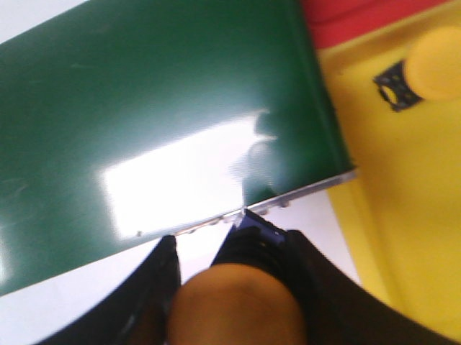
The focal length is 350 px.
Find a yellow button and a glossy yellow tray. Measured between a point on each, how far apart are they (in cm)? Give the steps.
Yellow button: pixel (433, 62), depth ≈ 17.8 cm
Glossy yellow tray: pixel (399, 213), depth ≈ 25.6 cm
Difference in the image plane ≈ 8.9 cm
Depth difference = 25.6 - 17.8 = 7.8 cm
Total distance = sqrt(difference in the image plane^2 + depth difference^2) = sqrt(8.9^2 + 7.8^2) = 11.8 cm
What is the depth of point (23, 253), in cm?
23.6
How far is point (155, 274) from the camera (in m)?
0.087
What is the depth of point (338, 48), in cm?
22.9
